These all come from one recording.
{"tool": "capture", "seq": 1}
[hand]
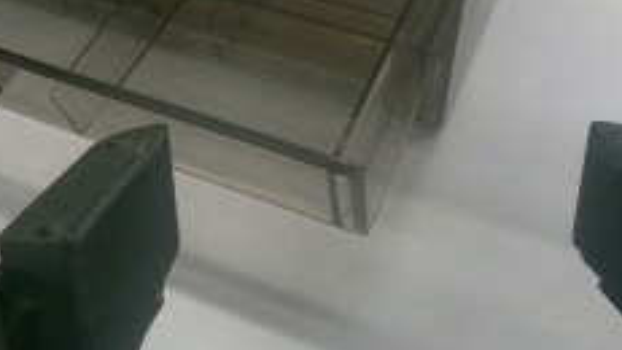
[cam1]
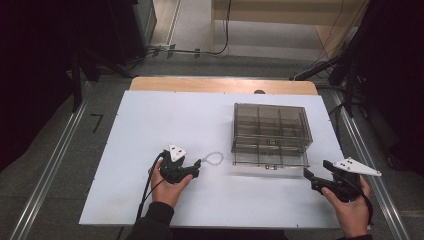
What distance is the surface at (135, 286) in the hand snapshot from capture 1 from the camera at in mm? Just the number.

86

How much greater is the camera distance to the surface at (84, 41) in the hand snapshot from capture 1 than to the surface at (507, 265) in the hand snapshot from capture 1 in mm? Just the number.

48

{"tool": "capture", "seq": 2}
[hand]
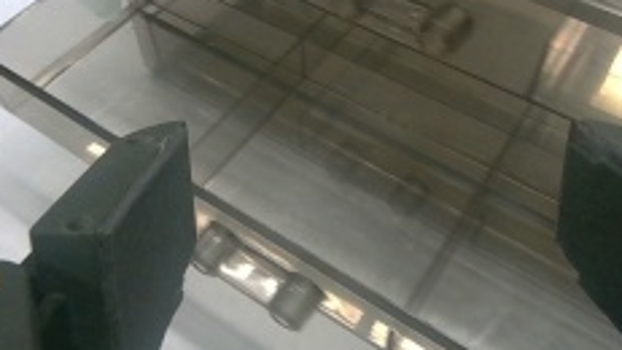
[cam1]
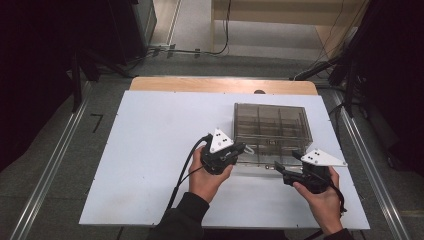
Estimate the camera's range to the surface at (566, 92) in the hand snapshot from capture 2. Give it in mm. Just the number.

138

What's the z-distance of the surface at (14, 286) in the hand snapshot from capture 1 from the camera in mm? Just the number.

71

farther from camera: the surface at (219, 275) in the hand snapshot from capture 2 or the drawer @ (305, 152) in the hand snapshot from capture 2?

drawer @ (305, 152) in the hand snapshot from capture 2

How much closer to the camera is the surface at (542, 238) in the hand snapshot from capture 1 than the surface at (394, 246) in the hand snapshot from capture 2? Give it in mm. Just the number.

30

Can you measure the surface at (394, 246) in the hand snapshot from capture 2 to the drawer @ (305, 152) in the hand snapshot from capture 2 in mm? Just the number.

50

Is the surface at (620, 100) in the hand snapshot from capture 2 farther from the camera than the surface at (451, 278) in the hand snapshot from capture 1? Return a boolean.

False

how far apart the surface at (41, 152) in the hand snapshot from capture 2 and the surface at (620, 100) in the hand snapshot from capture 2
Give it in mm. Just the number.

204

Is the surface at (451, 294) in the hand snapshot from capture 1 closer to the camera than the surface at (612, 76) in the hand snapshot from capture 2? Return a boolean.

False

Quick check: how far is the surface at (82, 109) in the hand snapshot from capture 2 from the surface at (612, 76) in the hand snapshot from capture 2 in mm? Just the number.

199

